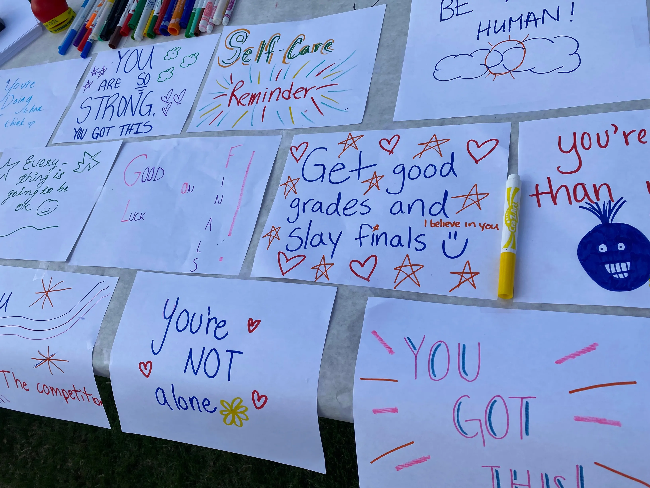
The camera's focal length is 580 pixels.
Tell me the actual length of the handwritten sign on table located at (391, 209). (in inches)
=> 10.8 inches
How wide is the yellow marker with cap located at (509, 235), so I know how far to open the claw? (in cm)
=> 1.5 centimetres
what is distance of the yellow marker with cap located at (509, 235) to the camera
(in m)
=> 0.607 metres
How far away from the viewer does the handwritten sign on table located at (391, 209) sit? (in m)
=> 0.672 metres
